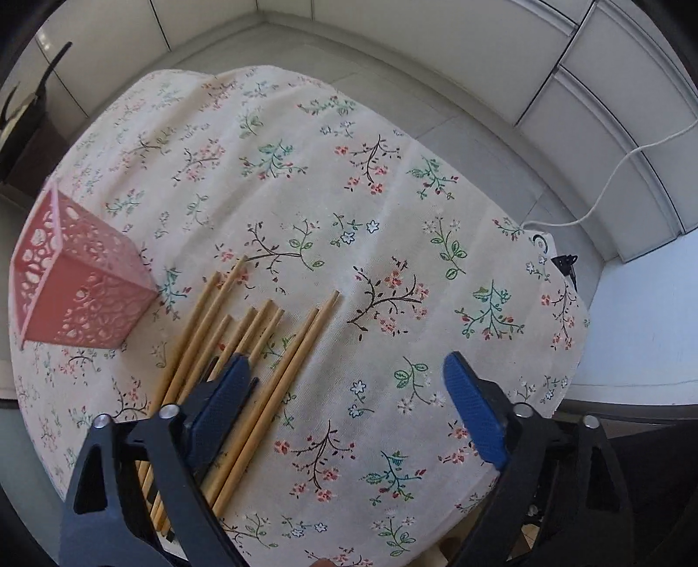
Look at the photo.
Input: So how far away from us is pixel x=485, y=251 in this picture?
Output: The z-distance from the camera to pixel x=485, y=251 is 17.9cm.
Input: What is the depth value of pixel x=467, y=396?
Output: The camera sees pixel x=467, y=396 at a depth of 9.1cm.
Input: What distance is pixel x=448, y=212 from the camera at?
Output: Measured from the camera, pixel x=448, y=212 is 18.4cm away.
Input: What's the distance between pixel x=448, y=212 and pixel x=467, y=396?
Output: The vector from pixel x=448, y=212 to pixel x=467, y=396 has a length of 13.7cm.
Input: What's the distance between pixel x=385, y=359 and pixel x=485, y=251?
Output: Pixel x=485, y=251 lies at a distance from pixel x=385, y=359 of about 10.7cm.
Input: What's the range from the camera to pixel x=454, y=343?
Output: Pixel x=454, y=343 is at a depth of 16.4cm.
Input: Find the distance between pixel x=454, y=343 and pixel x=335, y=500.
Output: The 3D distance between pixel x=454, y=343 and pixel x=335, y=500 comes to 13.3cm.
